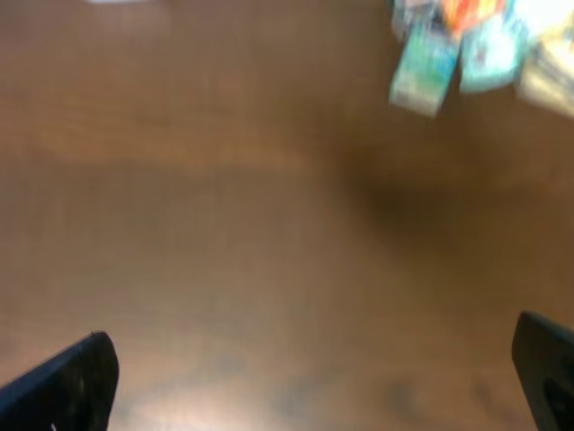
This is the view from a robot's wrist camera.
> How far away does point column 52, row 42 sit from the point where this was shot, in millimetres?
434 millimetres
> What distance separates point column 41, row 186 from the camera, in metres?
0.389 metres
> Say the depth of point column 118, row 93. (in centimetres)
41.5 centimetres
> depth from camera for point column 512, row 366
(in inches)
13.1 inches
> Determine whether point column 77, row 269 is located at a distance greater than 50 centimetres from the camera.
no
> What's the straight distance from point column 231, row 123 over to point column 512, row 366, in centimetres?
35.0 centimetres
